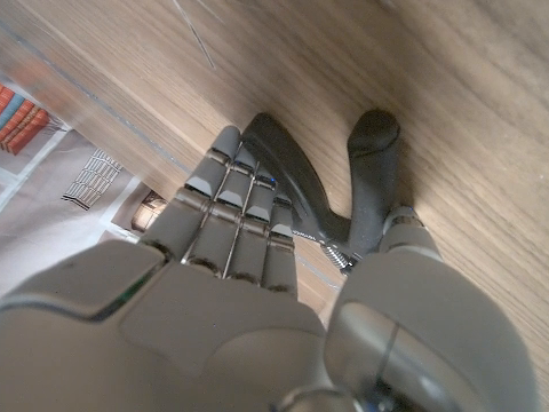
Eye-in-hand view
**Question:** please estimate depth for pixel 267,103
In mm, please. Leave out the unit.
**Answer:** 97

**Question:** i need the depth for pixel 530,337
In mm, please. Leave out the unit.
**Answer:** 108

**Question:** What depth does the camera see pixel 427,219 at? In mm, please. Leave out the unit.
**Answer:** 93

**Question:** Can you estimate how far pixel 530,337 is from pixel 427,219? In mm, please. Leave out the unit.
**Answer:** 74

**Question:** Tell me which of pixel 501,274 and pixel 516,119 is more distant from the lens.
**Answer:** pixel 501,274

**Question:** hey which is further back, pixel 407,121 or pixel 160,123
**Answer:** pixel 160,123

